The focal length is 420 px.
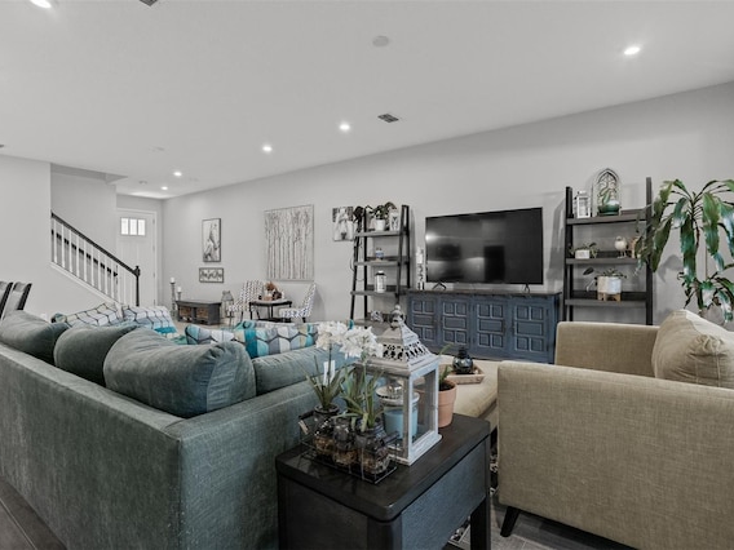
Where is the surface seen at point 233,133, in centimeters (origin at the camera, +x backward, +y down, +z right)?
(-507, -171, -161)

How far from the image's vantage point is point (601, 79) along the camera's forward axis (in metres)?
3.59

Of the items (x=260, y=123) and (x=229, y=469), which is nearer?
(x=229, y=469)

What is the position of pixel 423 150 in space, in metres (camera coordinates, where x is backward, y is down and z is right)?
(-5.55, -1.66, 0.76)

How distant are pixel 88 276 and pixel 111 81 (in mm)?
4411

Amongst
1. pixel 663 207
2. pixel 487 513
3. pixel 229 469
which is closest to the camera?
pixel 229 469

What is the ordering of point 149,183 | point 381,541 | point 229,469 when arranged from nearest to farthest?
1. point 381,541
2. point 229,469
3. point 149,183

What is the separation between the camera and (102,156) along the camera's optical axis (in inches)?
238

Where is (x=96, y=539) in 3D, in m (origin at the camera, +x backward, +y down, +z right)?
(-1.38, 0.86, -0.88)

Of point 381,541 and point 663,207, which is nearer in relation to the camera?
point 381,541

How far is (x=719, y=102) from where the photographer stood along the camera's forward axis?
12.2 feet

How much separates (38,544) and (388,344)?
1.74m

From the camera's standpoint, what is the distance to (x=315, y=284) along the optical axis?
6.75m

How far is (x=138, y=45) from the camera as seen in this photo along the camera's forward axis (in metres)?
3.11

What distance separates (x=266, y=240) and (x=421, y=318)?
11.8 ft

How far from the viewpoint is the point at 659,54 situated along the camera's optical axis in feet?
10.5

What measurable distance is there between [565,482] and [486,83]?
3.29 metres

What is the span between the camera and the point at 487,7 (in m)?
2.61

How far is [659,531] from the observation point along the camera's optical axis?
4.61ft

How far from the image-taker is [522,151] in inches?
188

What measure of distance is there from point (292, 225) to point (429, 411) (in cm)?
603

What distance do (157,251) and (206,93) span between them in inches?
256

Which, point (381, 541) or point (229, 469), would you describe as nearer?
point (381, 541)
